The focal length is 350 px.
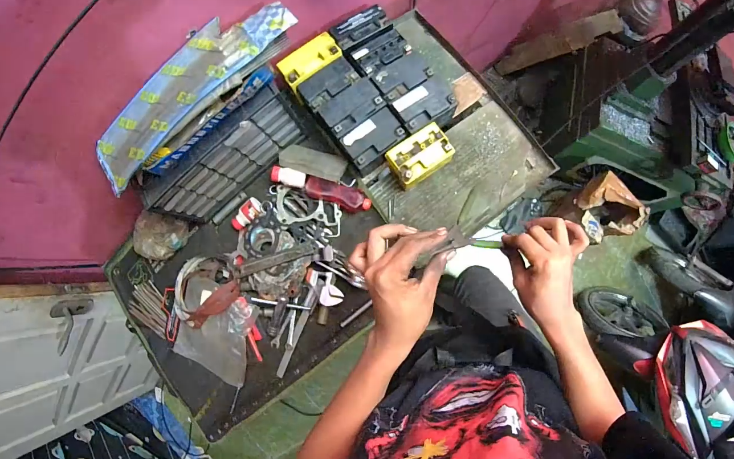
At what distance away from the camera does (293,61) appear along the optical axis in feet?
1.963

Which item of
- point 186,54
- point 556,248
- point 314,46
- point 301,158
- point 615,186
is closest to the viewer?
point 556,248

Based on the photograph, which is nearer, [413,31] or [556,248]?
[556,248]

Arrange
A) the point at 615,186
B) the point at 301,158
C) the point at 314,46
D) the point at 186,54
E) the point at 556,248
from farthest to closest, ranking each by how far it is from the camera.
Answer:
the point at 615,186
the point at 301,158
the point at 314,46
the point at 186,54
the point at 556,248

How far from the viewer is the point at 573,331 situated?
0.360 m

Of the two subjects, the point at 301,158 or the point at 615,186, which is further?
the point at 615,186

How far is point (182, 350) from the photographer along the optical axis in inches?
27.02

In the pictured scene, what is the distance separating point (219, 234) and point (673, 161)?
1335 millimetres

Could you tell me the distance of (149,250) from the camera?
26.25 inches

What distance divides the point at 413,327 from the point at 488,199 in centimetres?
39.3

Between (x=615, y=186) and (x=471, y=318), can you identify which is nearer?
(x=471, y=318)

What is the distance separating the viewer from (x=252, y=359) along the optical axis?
2.165 feet

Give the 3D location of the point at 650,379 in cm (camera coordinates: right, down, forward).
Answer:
(93.2, 51.4, 81.6)

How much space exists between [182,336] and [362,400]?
1.710 ft

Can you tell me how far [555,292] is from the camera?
362 mm

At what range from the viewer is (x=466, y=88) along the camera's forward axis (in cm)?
70.0

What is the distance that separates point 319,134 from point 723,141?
47.31 inches

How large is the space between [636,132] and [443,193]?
0.745 meters

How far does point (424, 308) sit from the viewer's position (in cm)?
36.7

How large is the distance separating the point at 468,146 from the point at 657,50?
2.551ft

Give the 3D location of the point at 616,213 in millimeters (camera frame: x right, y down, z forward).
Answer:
(914, -68, 1065)

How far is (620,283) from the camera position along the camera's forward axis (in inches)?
49.99

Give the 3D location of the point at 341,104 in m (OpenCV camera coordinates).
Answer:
(-0.052, -0.225, 0.609)
